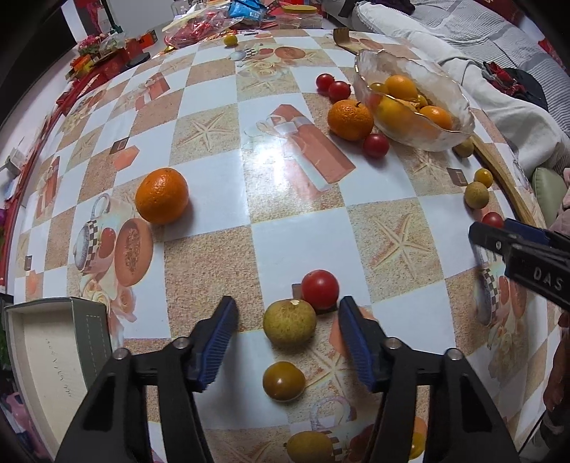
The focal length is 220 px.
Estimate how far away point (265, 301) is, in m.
0.12
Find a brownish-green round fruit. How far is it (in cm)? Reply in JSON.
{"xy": [289, 321], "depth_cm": 10.0}
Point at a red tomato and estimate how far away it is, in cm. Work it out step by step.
Pixel: (319, 288)
Edges: (301, 292), (339, 292)
Span in pixels = 339 - 301 = 38 px
Actual span ~ 2.0 cm
Distance = focal length * actual span / span in pixels = 220 * 2.0 / 38 = 11.6 cm
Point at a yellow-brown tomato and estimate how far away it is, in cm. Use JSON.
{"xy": [283, 380], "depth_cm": 9.5}
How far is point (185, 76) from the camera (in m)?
0.20
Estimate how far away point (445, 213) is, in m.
0.14
